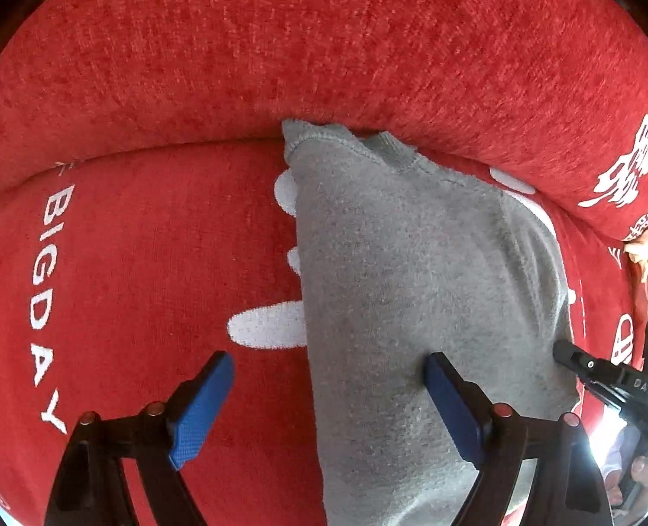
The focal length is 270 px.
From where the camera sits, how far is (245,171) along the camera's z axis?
0.552ft

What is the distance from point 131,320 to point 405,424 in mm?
155

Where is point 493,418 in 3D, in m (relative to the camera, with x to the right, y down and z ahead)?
(0.051, 0.046, 0.058)

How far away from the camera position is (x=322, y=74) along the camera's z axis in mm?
104

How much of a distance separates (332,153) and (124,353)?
0.162 metres

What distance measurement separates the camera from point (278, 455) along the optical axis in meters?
0.122

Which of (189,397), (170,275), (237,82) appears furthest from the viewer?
(170,275)

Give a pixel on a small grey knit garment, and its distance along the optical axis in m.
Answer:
[412, 267], 0.121 m

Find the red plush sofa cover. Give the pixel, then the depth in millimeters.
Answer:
(152, 267), 139 millimeters

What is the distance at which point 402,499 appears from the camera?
3.17 inches

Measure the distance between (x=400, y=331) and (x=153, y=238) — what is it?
0.152 metres

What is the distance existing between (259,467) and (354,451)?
6.7cm

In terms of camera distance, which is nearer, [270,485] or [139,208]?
[270,485]

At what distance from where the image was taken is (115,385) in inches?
4.30

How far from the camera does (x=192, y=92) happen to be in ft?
0.337

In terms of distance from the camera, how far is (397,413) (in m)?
0.095

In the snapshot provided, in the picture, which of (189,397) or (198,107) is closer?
(189,397)

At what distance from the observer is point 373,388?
0.328ft

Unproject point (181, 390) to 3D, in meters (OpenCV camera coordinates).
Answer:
(-0.050, 0.043, 0.076)
